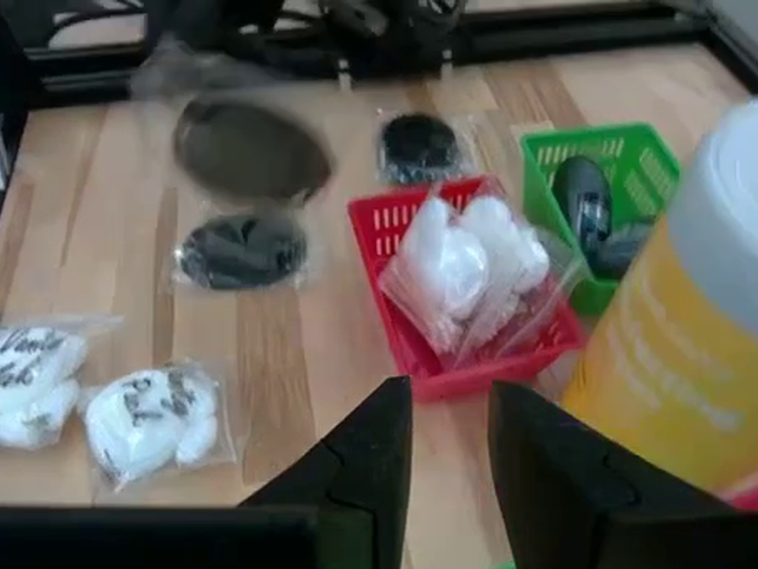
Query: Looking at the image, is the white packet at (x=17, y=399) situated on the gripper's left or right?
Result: left
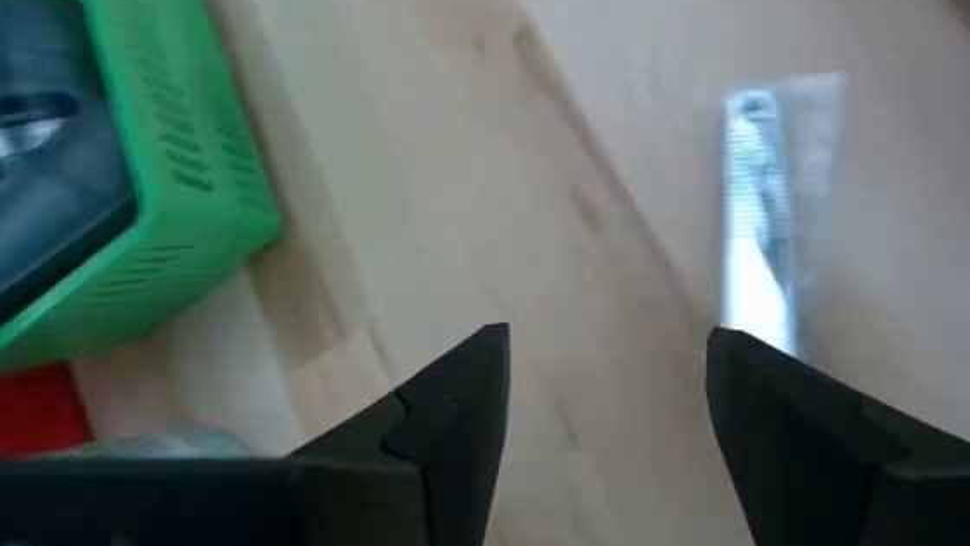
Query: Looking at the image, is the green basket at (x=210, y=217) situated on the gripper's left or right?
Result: left
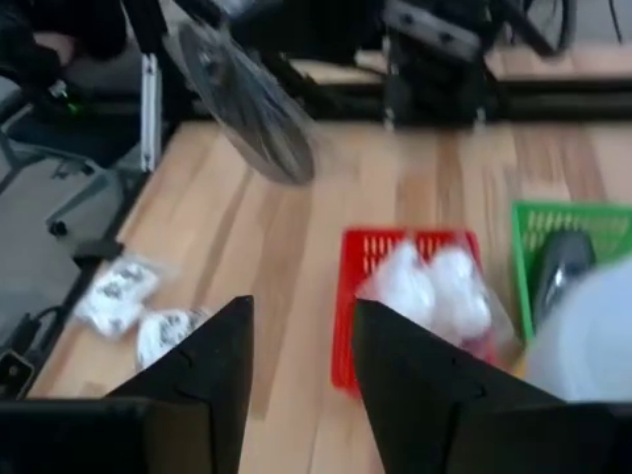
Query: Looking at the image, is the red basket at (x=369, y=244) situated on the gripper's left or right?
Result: right
